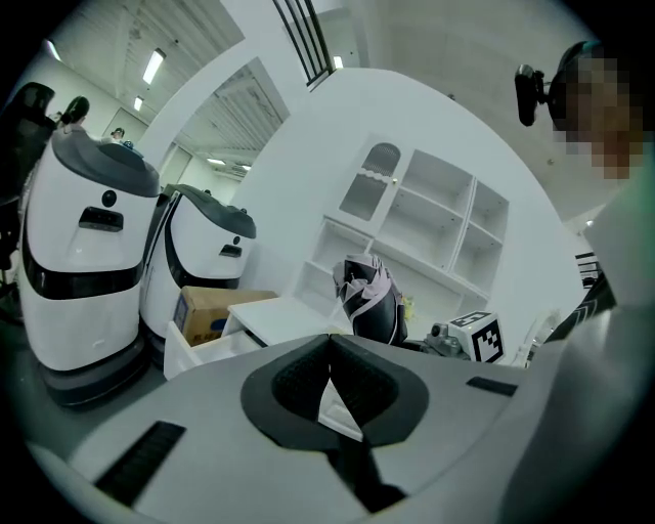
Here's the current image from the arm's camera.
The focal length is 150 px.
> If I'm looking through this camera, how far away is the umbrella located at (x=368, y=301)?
7.5 in
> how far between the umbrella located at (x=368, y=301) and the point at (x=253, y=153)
167.8 in
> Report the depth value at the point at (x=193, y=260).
25.2 in
